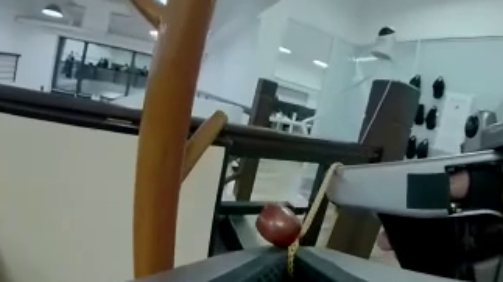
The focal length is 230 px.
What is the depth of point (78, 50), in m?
4.630
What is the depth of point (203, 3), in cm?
13.3
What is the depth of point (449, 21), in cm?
237.7
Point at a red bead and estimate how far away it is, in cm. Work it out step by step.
Position in the image: (279, 226)
Endpoints: (256, 218), (299, 232)
Size in the image = √((299 - 256)² + (232 - 218)²) = 45 px
True size ≈ 2.1 cm
Depth = focal length · true size / size in the image = 230 · 2.1 / 45 = 10.7 cm
